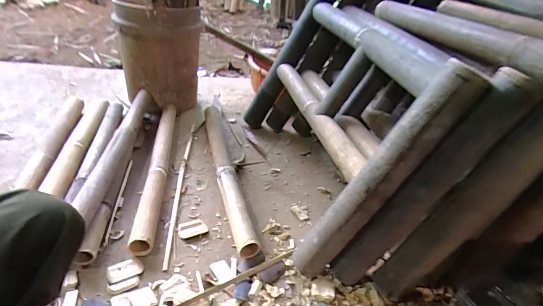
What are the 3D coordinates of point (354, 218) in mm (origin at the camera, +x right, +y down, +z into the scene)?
(158, 125, 664)

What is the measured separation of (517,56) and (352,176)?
1.073ft

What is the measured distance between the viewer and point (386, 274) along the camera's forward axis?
2.356ft

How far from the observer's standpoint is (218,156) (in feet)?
3.50

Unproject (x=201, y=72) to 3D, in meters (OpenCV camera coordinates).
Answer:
(-0.425, -0.488, 2.125)

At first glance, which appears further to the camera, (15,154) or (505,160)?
(15,154)

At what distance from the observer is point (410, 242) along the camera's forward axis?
679 millimetres

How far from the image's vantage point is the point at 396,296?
69.4 centimetres

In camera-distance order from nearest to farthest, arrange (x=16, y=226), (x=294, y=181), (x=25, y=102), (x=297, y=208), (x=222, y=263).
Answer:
(x=16, y=226) < (x=222, y=263) < (x=297, y=208) < (x=294, y=181) < (x=25, y=102)

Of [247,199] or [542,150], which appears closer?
[542,150]

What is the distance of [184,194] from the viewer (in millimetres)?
928

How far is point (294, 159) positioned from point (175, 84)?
57.9 cm

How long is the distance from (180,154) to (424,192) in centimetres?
70.7

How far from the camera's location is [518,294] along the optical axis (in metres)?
0.65

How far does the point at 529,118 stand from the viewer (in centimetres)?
54.3

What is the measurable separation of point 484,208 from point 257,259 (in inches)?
18.11

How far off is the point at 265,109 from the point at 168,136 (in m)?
0.35

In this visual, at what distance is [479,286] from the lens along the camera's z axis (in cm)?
65.1

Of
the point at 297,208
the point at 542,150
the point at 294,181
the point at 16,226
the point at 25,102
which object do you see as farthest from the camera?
the point at 25,102

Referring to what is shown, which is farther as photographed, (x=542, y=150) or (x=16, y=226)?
(x=542, y=150)

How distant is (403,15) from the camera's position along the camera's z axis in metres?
0.79

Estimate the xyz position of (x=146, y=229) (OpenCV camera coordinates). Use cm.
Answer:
(-27.5, 16.8, 76.8)

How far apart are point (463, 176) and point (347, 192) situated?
203 millimetres
